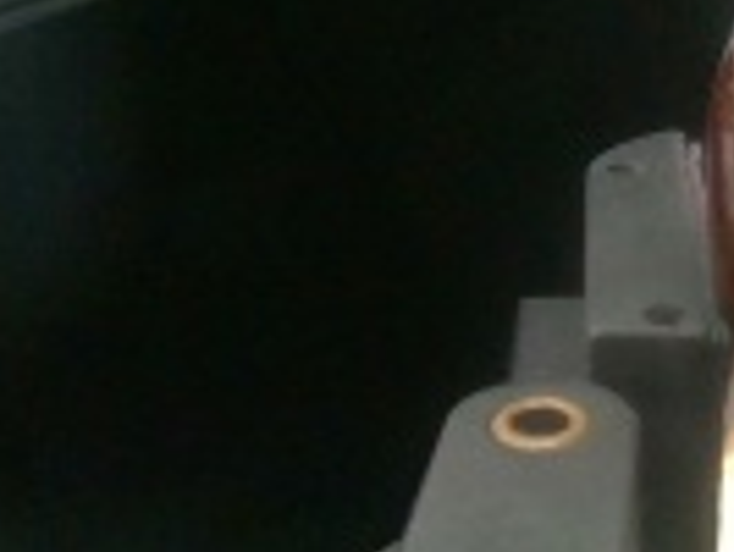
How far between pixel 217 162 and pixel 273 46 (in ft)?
0.436

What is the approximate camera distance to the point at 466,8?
136.1 cm

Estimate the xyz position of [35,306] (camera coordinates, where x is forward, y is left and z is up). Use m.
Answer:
(1.224, 0.300, -0.024)

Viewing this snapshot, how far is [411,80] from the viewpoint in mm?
1344

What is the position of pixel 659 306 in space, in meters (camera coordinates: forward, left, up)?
(0.081, -0.020, -0.002)

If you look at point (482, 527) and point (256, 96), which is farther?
point (256, 96)

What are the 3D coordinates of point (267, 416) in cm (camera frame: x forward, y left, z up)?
(132.1, 9.5, -14.4)

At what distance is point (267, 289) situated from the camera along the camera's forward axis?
1.309 meters

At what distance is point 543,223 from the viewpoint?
1.425 metres

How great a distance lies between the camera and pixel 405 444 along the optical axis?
1379 mm

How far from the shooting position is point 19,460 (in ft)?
4.050

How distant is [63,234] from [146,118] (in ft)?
0.441

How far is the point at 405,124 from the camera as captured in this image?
1348mm

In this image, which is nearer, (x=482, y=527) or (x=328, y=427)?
(x=482, y=527)

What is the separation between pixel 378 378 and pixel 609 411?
129.3cm

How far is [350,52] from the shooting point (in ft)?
4.315

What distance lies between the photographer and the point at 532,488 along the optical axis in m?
0.067

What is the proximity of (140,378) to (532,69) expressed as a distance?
549mm

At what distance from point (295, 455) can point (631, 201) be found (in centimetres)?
125.3

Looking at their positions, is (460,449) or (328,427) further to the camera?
(328,427)

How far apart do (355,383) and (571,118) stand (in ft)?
1.317
